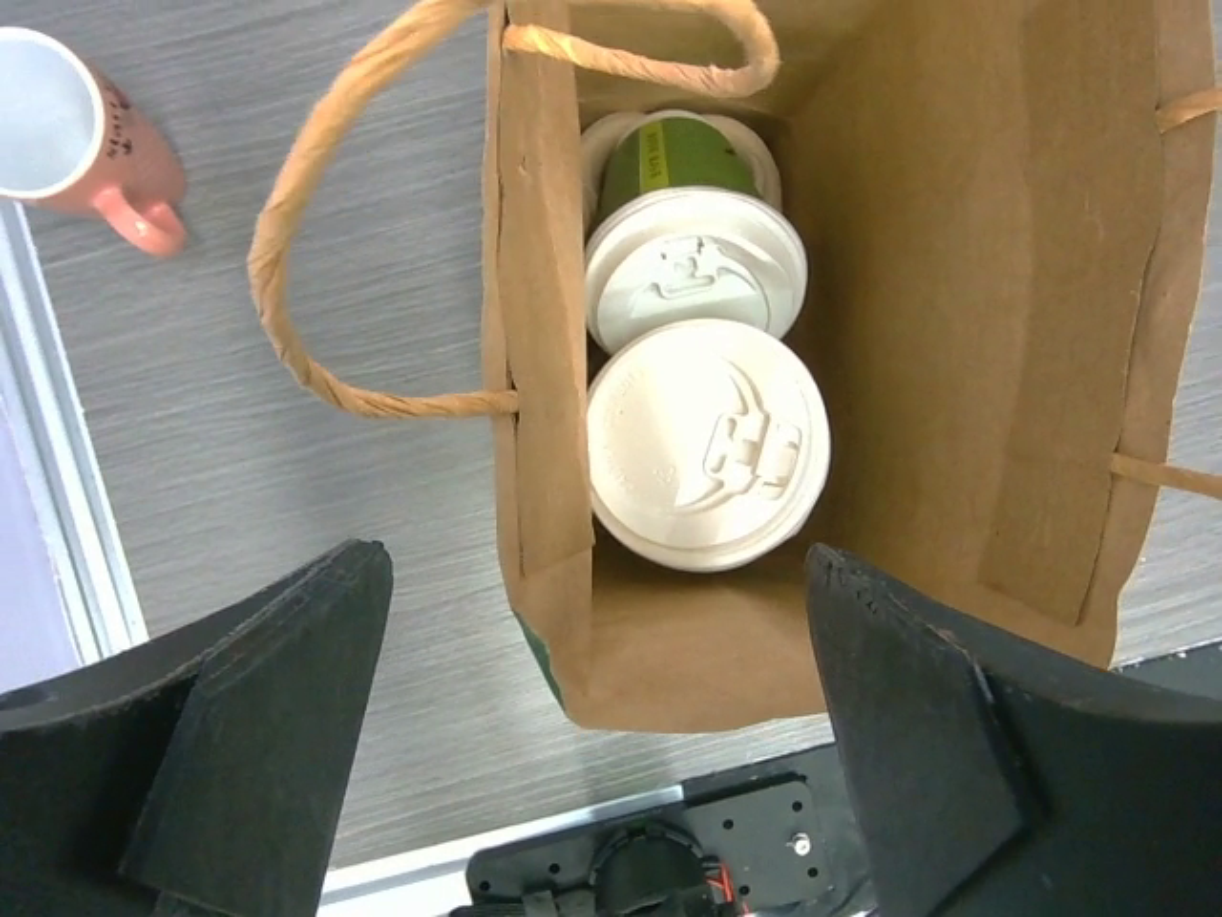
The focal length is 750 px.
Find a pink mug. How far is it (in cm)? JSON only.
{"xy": [79, 151], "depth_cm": 33.7}
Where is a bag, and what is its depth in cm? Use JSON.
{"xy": [999, 161], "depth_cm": 20.1}
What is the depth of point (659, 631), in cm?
21.1
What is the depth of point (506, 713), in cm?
41.9
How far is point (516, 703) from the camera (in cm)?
41.9
